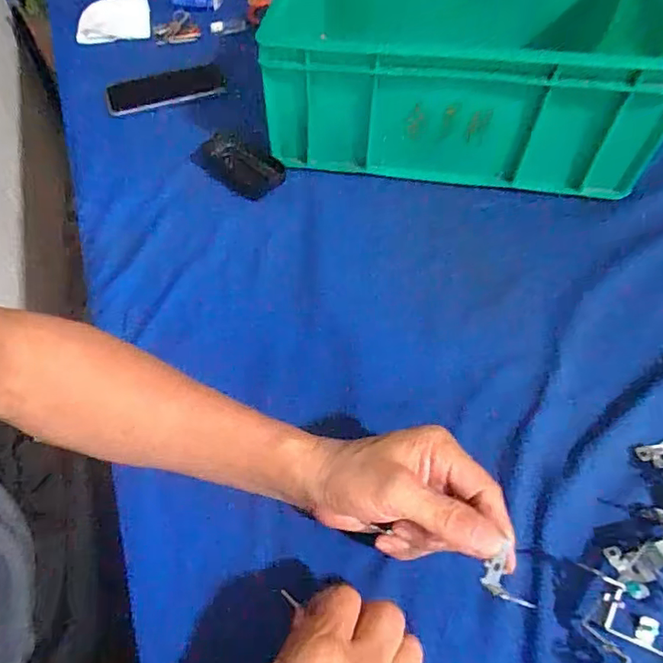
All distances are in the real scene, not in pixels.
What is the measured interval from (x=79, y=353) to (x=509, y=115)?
0.456 m

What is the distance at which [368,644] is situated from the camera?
0.904 feet

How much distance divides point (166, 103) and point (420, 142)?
344 millimetres

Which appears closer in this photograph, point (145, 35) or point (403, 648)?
point (403, 648)

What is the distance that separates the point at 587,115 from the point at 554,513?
14.48 inches

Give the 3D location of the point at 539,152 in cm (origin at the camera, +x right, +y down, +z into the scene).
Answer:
(20.8, -18.2, 55.7)

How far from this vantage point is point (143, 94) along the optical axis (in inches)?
27.42

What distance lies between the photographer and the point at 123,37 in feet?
2.551

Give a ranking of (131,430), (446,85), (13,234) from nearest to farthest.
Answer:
(131,430) < (446,85) < (13,234)

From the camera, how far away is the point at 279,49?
514mm

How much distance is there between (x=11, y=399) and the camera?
12.42 inches

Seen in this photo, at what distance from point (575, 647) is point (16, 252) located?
1.112 metres

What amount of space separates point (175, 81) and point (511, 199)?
47.2cm

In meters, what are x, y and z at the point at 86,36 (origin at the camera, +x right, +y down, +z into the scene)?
(-0.379, -0.454, 0.770)

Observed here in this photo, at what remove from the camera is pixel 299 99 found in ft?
1.805

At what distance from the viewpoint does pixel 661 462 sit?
0.407 meters

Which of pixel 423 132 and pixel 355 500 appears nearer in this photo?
pixel 355 500

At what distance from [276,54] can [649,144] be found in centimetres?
37.9

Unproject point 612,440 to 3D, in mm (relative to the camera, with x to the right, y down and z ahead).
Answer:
(213, 85, 418)

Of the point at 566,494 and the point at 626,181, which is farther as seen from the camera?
the point at 626,181

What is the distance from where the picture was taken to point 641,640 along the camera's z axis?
0.327 meters

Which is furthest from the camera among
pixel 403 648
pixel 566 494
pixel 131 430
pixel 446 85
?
pixel 446 85

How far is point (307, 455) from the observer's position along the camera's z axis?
0.333m
